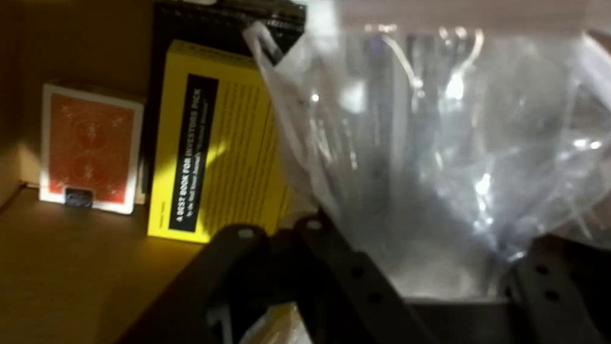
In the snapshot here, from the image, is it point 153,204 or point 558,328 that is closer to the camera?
point 558,328

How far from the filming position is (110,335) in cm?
25.4

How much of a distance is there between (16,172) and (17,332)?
0.133 meters

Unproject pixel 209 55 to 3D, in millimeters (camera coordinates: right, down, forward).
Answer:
(-64, -78, 296)

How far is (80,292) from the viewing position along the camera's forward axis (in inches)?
10.86

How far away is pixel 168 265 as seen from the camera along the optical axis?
1.043ft

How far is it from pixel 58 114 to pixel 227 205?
0.432 feet

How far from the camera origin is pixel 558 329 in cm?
7.8

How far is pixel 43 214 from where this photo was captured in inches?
12.74

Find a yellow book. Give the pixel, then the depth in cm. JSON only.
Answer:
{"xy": [218, 148], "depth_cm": 31.5}

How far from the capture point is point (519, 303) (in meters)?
0.093

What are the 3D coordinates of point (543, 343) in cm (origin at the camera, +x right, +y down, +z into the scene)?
(4.1, 2.9, 7.5)

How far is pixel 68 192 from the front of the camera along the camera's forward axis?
33.2 centimetres

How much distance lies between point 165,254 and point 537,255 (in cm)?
27.6

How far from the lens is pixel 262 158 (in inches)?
12.76

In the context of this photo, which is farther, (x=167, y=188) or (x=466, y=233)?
(x=167, y=188)

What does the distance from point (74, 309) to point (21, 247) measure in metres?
0.065

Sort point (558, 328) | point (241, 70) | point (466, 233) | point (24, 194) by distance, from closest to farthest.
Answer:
point (558, 328) < point (466, 233) < point (241, 70) < point (24, 194)

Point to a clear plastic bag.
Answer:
[470,143]

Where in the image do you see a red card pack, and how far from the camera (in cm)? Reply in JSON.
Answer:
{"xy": [91, 146], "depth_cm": 32.1}
